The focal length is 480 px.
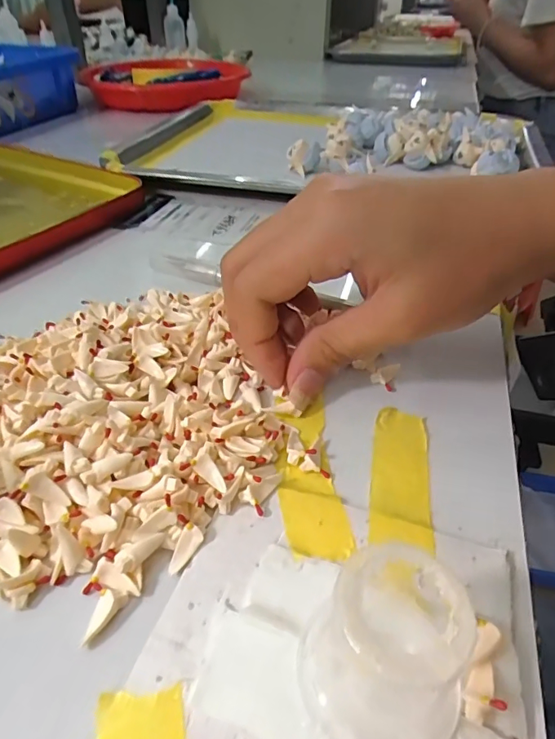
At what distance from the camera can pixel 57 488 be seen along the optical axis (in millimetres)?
149

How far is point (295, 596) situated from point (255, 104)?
0.549 m

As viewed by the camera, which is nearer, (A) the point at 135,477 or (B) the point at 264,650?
(B) the point at 264,650

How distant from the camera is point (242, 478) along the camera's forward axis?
6.28 inches

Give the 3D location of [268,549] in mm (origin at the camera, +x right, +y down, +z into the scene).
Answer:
(-3, 54, 143)

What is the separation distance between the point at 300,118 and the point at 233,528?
0.497 meters

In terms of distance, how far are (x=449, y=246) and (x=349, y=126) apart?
324mm

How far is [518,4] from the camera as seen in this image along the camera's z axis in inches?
42.75

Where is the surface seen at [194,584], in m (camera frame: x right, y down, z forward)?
(-0.024, 0.061, 0.137)

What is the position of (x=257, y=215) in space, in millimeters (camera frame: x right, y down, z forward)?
(-14, -111, 346)

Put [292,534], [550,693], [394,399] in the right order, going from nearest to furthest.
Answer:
[292,534], [394,399], [550,693]

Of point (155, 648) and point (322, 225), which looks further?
point (322, 225)

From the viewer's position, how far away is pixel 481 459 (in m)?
0.175

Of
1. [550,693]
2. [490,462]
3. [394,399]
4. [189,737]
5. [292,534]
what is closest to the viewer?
[189,737]

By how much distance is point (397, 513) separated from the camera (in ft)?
0.511

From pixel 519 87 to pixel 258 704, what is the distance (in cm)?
132.4

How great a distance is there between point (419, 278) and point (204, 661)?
128 millimetres

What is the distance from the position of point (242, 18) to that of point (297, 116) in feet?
2.659

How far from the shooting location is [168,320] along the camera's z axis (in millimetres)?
224

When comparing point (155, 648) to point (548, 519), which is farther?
point (548, 519)

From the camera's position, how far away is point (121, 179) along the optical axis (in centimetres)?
36.8

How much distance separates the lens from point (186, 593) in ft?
0.441

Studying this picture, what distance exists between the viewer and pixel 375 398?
200 millimetres
